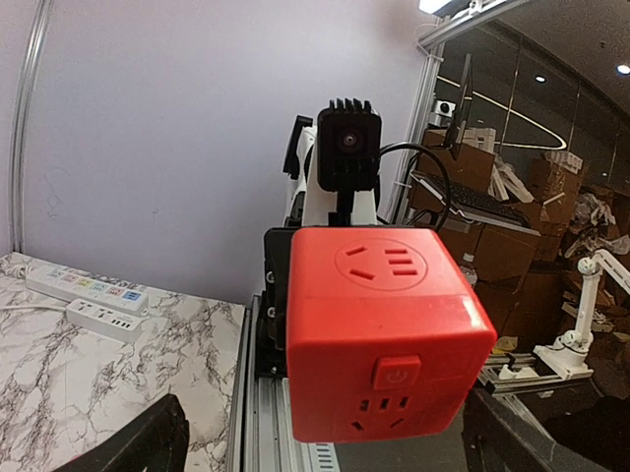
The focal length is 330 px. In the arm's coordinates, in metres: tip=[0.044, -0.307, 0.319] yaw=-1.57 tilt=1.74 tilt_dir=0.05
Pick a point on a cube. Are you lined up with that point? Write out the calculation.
Cube: pixel (384, 334)
Spot straight below the gripper: (324, 415)
Gap right in the picture ≈ 0.007 m
Gap up in the picture ≈ -0.004 m
Picture right, in the arm's axes = (cos(yaw), sin(yaw)) = (cos(-1.57), sin(-1.57)) = (0.001, -1.000)
Picture up, in the arm's axes = (-sin(yaw), cos(yaw)) = (1.000, 0.001)
Move = gap right × picture right + gap up × picture up = 0.007 × (0.001, -1.000) + (-0.004) × (1.000, 0.001) = (-0.004, -0.007) m
Target = tip + move = (0.044, -0.307) + (-0.004, -0.007) = (0.040, -0.314) m
Length of the move = √((-0.004)² + (-0.007)²) = 0.008 m
Lined up (within 0.02 m)? 0.008 < 0.02, so yes
